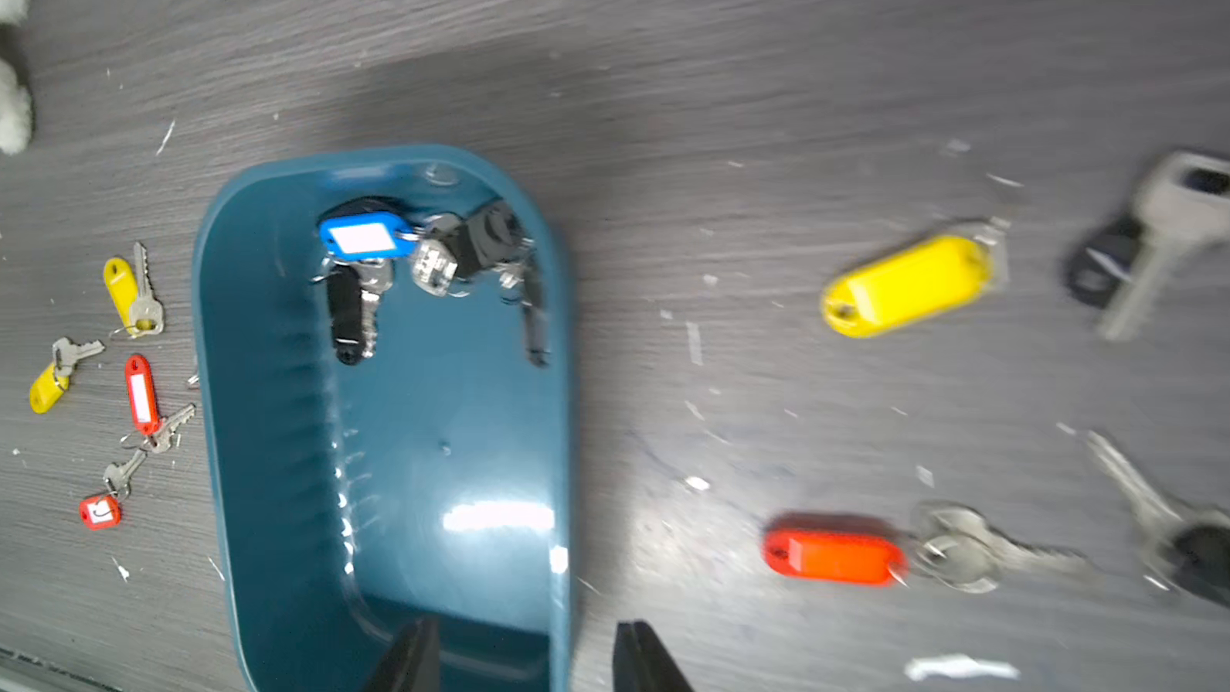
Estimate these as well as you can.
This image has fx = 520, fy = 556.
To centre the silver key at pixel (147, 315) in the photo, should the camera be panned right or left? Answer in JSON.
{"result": "left"}
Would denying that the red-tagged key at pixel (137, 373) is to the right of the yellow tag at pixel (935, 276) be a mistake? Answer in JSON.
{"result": "no"}
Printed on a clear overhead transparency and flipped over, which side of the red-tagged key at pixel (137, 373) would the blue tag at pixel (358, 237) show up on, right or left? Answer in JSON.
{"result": "left"}
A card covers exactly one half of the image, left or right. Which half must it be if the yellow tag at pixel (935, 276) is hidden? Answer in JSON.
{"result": "right"}
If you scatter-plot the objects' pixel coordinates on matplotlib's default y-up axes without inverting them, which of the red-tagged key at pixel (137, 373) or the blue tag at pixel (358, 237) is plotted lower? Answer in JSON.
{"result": "the blue tag"}
